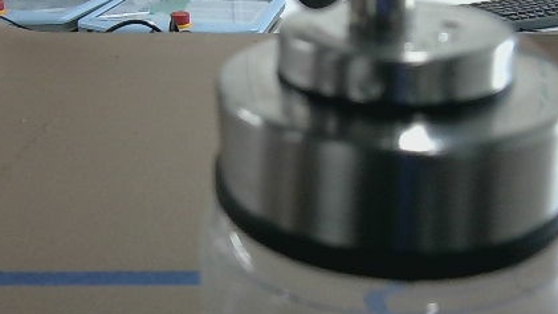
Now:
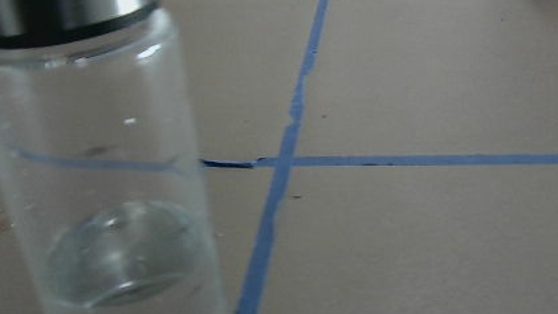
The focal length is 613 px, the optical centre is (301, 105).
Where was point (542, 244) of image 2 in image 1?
out of view
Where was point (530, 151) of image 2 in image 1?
out of view
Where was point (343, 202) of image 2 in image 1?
out of view
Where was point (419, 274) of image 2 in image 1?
out of view
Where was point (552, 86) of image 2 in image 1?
out of view
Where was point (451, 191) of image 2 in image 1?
out of view
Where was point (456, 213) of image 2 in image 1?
out of view
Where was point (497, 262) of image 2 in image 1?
out of view
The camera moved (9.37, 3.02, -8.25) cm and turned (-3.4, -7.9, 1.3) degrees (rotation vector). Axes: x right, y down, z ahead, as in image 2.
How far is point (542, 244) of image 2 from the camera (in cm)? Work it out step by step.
Same point in image 1: out of view, so can't triangulate
Estimated depth ≈ 29.6 cm
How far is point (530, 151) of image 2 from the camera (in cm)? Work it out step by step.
Same point in image 1: out of view, so can't triangulate
Estimated depth ≈ 37.1 cm
